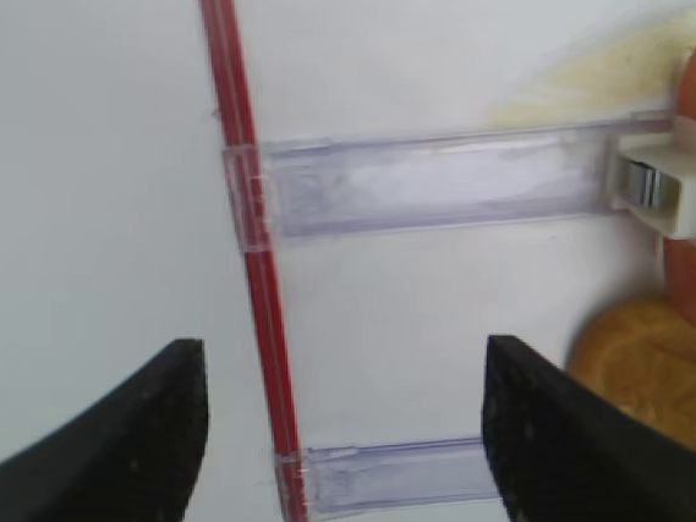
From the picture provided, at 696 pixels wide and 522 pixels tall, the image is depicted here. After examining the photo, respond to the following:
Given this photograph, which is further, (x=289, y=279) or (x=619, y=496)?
(x=289, y=279)

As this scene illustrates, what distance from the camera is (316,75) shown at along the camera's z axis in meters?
0.196

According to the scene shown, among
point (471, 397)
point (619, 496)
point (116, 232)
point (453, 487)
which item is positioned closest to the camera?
point (619, 496)

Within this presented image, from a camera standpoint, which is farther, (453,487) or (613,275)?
(453,487)

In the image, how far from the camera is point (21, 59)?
0.620 feet

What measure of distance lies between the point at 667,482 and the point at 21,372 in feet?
0.791

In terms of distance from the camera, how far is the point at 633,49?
7.78 inches

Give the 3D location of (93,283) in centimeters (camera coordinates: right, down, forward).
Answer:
(-9.5, 0.8, 22.6)

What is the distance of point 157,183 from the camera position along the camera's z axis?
0.687ft

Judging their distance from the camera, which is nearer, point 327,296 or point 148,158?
point 148,158

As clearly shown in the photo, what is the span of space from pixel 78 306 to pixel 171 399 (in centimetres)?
15.1

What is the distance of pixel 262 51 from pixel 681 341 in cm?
17.6

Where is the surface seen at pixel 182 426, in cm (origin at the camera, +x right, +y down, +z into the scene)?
(-2.9, 2.9, 10.5)

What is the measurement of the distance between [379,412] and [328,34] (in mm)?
156

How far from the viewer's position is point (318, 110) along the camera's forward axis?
201 millimetres

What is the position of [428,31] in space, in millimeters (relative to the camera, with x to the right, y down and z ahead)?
(26, -74, 191)

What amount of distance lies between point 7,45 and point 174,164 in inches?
2.40

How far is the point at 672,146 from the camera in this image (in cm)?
19.6

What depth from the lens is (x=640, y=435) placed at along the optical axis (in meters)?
0.081

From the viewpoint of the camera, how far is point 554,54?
7.75 inches

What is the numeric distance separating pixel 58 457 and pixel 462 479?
23.5 centimetres

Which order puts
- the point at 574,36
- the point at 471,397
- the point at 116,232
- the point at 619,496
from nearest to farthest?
1. the point at 619,496
2. the point at 574,36
3. the point at 116,232
4. the point at 471,397

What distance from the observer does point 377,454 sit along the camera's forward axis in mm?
270
